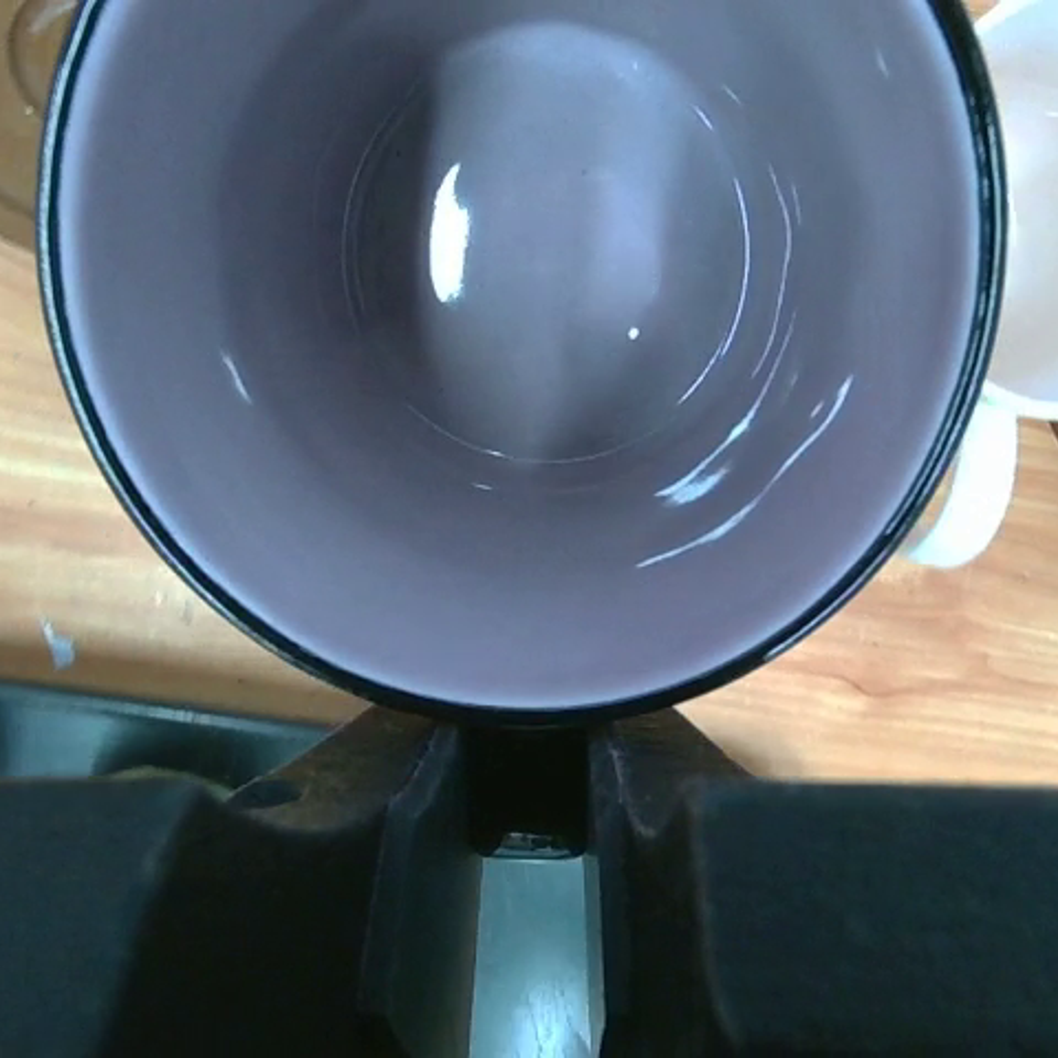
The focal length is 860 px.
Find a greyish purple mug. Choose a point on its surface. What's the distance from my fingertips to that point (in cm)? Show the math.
Where the fingertips would meet: pixel (538, 636), depth ~ 14.9 cm
Greyish purple mug: pixel (525, 347), depth ~ 13.5 cm
Forward = object depth - fingertip depth = 13.5 - 14.9 = -1.4 cm
Right of the fingertips ~ -0.1 cm
Down from the fingertips ~ -4.7 cm
Total distance = sqrt(forward**2 + right**2 + down**2) = sqrt((-1.4)**2 + (-0.1)**2 + (-4.7)**2) = 4.9 cm
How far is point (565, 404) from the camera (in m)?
0.136
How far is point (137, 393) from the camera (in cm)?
8.6
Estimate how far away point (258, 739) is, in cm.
27.9
